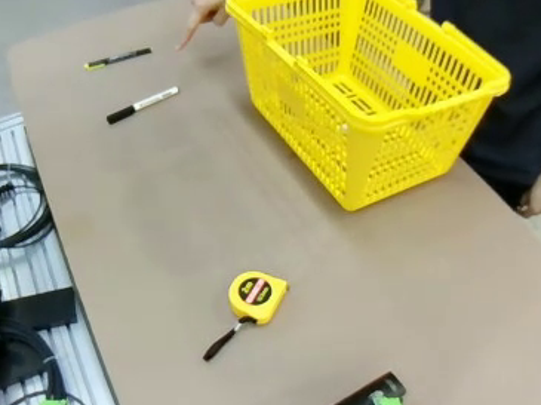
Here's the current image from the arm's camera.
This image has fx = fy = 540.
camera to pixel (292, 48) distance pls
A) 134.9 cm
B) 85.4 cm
B)
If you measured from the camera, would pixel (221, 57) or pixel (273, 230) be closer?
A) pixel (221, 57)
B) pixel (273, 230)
B)
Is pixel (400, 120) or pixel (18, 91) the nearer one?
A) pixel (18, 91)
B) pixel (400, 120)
B)
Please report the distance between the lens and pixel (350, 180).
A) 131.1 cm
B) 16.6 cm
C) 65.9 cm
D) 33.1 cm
C)
